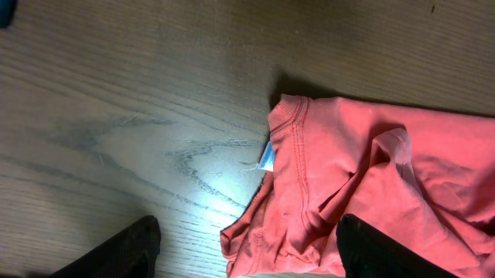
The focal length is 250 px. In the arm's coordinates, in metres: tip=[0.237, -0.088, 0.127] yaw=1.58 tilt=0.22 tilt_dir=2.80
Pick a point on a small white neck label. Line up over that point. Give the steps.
Small white neck label: at (266, 157)
Spot straight below the gripper: (237, 138)
Gap right in the image ≈ 0.027 m
Gap up in the image ≈ -0.018 m
Image right, in the arm's axes = (cos(yaw), sin(yaw)) = (cos(1.58), sin(1.58)) = (-0.009, 1.000)
Image up, in the arm's axes = (-sin(yaw), cos(yaw)) = (-1.000, -0.009)
Move = gap right × image right + gap up × image up = 0.027 × (-0.009, 1.000) + (-0.018) × (-1.000, -0.009) = (0.018, 0.027) m
Target = tip + move = (0.237, -0.088) + (0.018, 0.027) = (0.255, -0.061) m
Length of the move = √(0.018² + 0.027²) = 0.032 m
Lined up to begin with (within 0.02 m)? 0.032 ≥ 0.02, so no
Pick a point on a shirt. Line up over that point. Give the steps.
Shirt: at (387, 170)
Spot straight below the gripper: (237, 138)
Gap right in the image ≈ 0.112 m
Gap up in the image ≈ -0.013 m
Image right, in the arm's axes = (cos(yaw), sin(yaw)) = (cos(1.58), sin(1.58)) = (-0.009, 1.000)
Image up, in the arm's axes = (-sin(yaw), cos(yaw)) = (-1.000, -0.009)
Move = gap right × image right + gap up × image up = 0.112 × (-0.009, 1.000) + (-0.013) × (-1.000, -0.009) = (0.012, 0.112) m
Target = tip + move = (0.237, -0.088) + (0.012, 0.112) = (0.249, 0.024) m
Length of the move = √(0.012² + 0.112²) = 0.113 m
Lined up to begin with (within 0.02 m)? 0.113 ≥ 0.02, so no
